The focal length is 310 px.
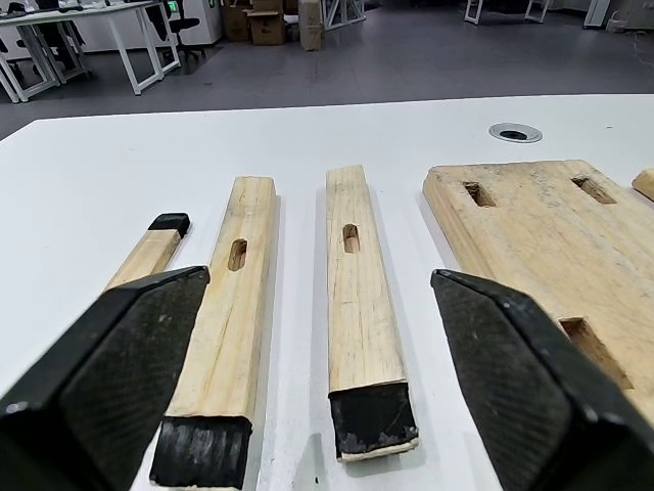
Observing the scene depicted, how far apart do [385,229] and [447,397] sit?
0.446 ft

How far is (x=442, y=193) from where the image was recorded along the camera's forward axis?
0.248 metres

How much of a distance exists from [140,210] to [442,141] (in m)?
0.335

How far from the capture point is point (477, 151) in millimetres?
350

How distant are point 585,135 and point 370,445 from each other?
1.460 feet

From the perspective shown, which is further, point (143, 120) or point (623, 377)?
point (143, 120)

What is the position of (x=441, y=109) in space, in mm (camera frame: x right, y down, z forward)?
(163, -217, 444)

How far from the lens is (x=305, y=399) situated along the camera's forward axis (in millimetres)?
157

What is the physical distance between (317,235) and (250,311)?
0.102 metres

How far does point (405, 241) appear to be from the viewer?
0.791 feet

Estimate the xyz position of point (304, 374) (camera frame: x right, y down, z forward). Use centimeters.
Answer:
(-1.3, 6.1, 16.6)

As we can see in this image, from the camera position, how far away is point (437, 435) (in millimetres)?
143

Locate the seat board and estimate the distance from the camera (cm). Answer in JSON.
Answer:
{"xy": [542, 246], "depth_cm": 19.5}

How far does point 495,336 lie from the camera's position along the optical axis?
6.5 cm

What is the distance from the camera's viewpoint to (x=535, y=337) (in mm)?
57

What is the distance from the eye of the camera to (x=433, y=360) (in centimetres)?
16.9

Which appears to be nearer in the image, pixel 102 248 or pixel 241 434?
pixel 241 434

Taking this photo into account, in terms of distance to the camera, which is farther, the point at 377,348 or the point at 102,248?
the point at 102,248
